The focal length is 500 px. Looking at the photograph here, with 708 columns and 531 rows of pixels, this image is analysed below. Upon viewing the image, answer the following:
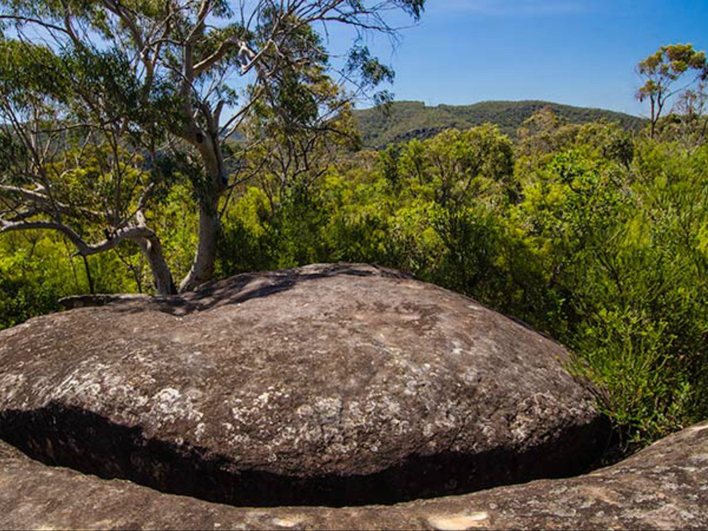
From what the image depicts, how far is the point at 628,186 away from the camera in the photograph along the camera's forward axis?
12506 mm

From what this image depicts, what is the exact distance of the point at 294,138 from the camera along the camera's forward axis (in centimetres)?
1866

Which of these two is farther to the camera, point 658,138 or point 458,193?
point 658,138

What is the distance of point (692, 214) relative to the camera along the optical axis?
6272 mm

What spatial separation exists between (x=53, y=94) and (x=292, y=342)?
6.51 metres

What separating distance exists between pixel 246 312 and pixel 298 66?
290 inches

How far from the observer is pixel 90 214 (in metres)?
9.93

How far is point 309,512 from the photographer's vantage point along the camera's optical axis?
301 centimetres

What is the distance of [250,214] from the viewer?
16.7m

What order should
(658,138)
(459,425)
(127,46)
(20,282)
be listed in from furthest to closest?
(658,138)
(127,46)
(20,282)
(459,425)

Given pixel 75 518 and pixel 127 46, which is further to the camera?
pixel 127 46

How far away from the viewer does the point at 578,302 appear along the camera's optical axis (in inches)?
270

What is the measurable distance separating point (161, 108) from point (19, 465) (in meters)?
6.60

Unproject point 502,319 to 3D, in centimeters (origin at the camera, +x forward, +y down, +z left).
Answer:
(585, 61, -169)

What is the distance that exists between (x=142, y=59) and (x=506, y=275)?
7792 mm

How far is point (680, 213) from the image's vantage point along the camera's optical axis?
21.6ft

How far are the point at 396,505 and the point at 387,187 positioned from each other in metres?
17.9

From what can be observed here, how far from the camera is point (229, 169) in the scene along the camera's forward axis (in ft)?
49.5

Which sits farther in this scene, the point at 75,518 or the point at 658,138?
the point at 658,138

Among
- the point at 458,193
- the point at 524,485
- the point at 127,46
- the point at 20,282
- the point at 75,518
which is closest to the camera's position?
the point at 75,518

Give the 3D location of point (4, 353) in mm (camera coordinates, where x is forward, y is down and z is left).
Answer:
(5131, 956, 3808)

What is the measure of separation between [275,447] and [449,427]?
1372mm

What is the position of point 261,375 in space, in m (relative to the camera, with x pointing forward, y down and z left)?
(4.27, 0.95, 0.81)
